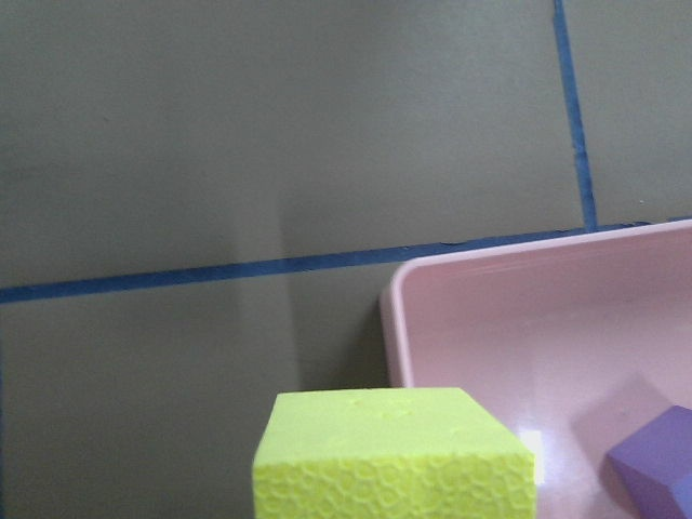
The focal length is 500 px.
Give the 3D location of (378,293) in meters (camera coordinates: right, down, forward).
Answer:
(0.022, 0.021, 0.339)

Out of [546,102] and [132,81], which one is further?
[546,102]

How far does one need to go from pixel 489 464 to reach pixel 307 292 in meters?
0.23

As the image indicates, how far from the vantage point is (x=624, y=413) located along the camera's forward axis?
0.35 metres

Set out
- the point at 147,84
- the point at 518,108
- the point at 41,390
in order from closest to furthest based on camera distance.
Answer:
the point at 41,390
the point at 147,84
the point at 518,108

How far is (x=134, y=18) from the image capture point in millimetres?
339

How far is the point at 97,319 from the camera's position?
322 mm

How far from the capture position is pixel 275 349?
0.33 meters

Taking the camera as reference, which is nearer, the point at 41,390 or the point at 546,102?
the point at 41,390

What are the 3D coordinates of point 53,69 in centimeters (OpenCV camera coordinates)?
(-19.4, -12.8, 33.2)

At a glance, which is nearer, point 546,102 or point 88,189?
point 88,189

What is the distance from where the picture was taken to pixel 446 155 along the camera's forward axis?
0.35 m

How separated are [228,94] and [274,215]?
0.290 feet

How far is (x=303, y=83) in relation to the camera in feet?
1.14

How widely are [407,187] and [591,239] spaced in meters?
0.13

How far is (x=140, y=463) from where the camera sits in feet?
1.04

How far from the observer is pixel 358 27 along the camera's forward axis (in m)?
0.35

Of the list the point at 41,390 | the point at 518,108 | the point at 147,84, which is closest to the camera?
the point at 41,390

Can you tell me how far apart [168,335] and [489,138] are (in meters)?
0.26

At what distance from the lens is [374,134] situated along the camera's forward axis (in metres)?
0.35

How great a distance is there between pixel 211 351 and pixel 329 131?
168 mm

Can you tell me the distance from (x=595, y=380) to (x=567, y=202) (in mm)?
125

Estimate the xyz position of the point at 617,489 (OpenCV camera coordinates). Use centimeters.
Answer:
(18.6, 15.6, 34.3)
